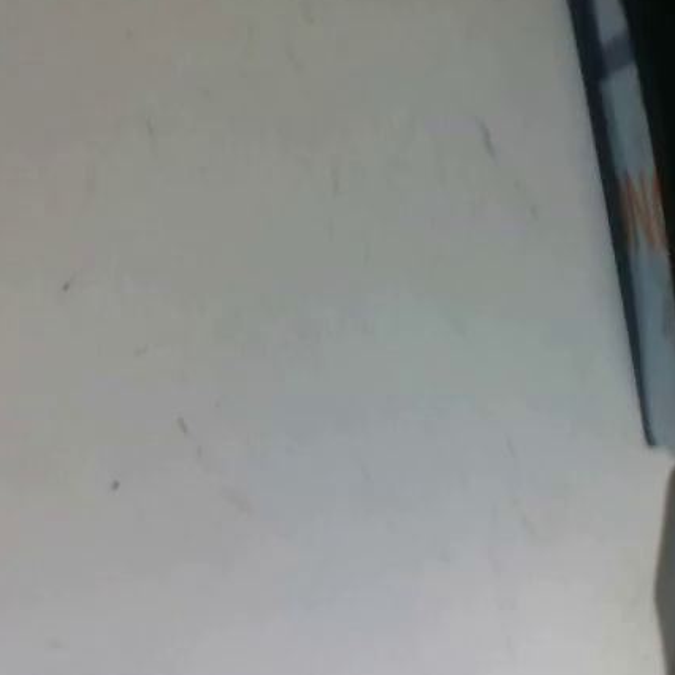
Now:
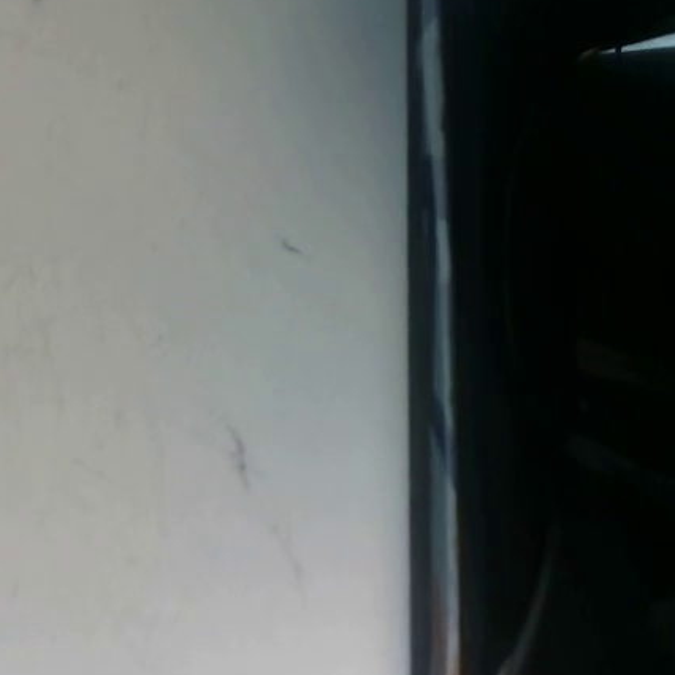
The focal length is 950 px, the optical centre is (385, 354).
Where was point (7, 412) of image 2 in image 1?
[339, 124]
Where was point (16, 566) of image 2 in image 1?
[359, 220]
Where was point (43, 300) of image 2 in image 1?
[349, 50]
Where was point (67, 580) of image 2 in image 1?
[389, 223]
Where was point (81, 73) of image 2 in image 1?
out of view
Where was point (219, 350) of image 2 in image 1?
[453, 60]
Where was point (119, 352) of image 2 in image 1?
[396, 73]
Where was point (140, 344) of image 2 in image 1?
[407, 66]
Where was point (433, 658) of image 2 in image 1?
[617, 227]
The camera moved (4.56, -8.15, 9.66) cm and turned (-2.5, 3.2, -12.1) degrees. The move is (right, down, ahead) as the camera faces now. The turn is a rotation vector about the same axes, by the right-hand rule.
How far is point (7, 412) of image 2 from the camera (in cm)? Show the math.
Match in image 1: (339, 124)
Lens distortion: small
Without the rotation = (339, 124) rotated by (2.5, -3.2, 12.1) degrees = (340, 69)
Parallax in y = 69 - 412 = -343 px
Pixels from centre = 69 - 354 = -285 px
Depth = (focal length · move down - pixels from centre · move ahead) / parallax = (950 · (-8.15) - (-285) · 9.66) / (-343) = (-7742.5 - (-2753.1)) / (-343) = -4989.4 / (-343) = 14.5 cm
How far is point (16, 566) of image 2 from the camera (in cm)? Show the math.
Match in image 1: (359, 220)
Lens distortion: small
Without the rotation = (359, 220) rotated by (2.5, -3.2, 12.1) degrees = (339, 169)
Parallax in y = 169 - 566 = -397 px
Pixels from centre = 169 - 354 = -185 px
Depth = (focal length · move down - pixels from centre · move ahead) / parallax = (950 · (-8.15) - (-185) · 9.66) / (-397) = (-7742.5 - (-1787.1)) / (-397) = -5955.4 / (-397) = 15.0 cm
